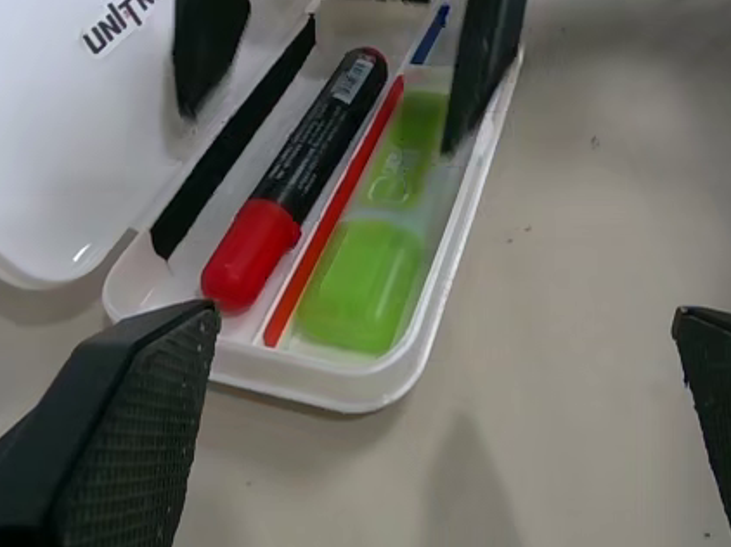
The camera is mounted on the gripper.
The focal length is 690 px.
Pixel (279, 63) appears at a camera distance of 10 in.
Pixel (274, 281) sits 8 in from the camera.
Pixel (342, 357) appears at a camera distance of 7 in.
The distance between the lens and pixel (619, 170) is 9 in.
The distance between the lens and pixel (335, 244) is 8 in.
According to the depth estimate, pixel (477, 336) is 7 in from the camera.
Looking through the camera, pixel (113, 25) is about 9 in away.
